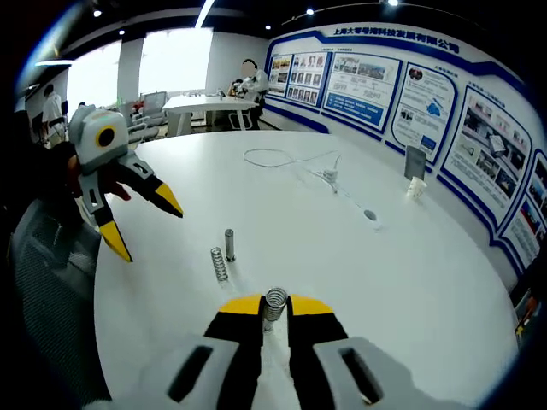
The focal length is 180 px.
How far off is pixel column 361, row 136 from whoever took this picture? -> Close to 210.7 centimeters.
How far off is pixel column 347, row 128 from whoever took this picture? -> Close to 227.9 centimeters.
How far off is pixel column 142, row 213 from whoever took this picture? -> Close to 29.0 centimeters.
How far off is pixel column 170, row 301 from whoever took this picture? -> Close to 18.5 centimeters.
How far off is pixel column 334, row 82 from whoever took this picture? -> Close to 216.2 centimeters.
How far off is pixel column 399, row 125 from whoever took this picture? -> Close to 156.9 centimeters.
